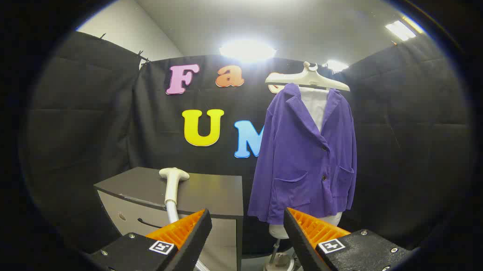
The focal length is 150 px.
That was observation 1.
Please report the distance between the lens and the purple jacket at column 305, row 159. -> 48.8 cm
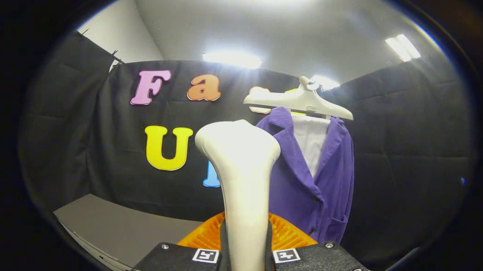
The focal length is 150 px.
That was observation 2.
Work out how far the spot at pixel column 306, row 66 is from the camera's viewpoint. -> 229.2 cm
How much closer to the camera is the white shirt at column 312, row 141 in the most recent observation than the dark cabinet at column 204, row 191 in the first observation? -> 6.9 cm
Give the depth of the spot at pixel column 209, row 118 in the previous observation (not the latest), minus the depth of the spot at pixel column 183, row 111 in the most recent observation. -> 17.5 cm
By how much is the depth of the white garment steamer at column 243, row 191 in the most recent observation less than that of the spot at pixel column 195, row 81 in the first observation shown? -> 99.9 cm
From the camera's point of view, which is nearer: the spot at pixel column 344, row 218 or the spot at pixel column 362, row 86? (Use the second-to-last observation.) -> the spot at pixel column 344, row 218
